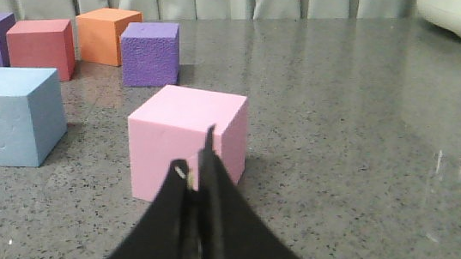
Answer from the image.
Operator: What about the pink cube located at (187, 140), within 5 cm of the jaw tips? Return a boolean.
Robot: false
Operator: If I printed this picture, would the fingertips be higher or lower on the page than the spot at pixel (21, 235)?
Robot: higher
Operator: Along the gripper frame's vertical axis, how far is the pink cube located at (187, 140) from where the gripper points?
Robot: down 5.4 cm
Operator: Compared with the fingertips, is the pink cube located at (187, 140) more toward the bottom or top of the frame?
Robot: top
